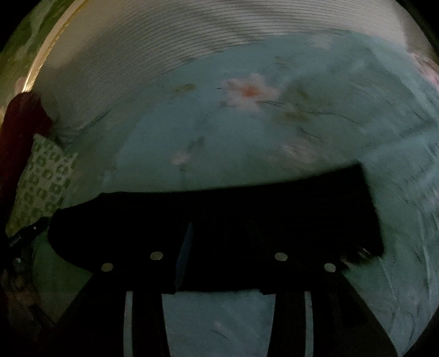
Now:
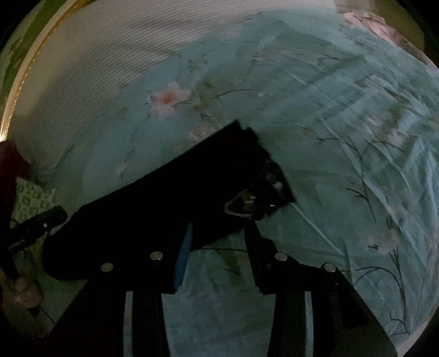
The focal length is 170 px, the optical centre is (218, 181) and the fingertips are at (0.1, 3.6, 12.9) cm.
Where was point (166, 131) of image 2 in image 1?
[250, 130]
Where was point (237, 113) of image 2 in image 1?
[341, 144]
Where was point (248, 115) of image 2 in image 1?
[353, 152]
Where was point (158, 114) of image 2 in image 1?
[237, 106]
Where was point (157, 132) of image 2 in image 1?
[237, 128]
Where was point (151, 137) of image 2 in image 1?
[228, 132]
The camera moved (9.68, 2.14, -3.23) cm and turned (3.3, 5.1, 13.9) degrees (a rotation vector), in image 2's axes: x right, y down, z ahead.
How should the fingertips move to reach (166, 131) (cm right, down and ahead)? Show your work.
Same point in image 1: (250, 130)
Lens distortion: too large to triangulate
Depth by eye ≈ 26.6 cm
Right of the camera ≈ -8.7 cm
Down from the camera ≈ -8.5 cm
Offset = (right, down, depth) - fingertips = (-8.7, -8.5, 26.6) - (0.1, 3.6, 12.9) = (-8.8, -12.1, 13.7) cm
If I closed now, would that point be between the fingertips? no
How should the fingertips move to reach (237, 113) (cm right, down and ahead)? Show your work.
Same point in image 1: (341, 144)
Lens distortion: too large to triangulate
Depth by eye ≈ 21.4 cm
Right of the camera ≈ 2.6 cm
Down from the camera ≈ -9.2 cm
Offset = (right, down, depth) - fingertips = (2.6, -9.2, 21.4) - (0.1, 3.6, 12.9) = (2.5, -12.8, 8.5) cm
If I closed now, would that point be between the fingertips? no
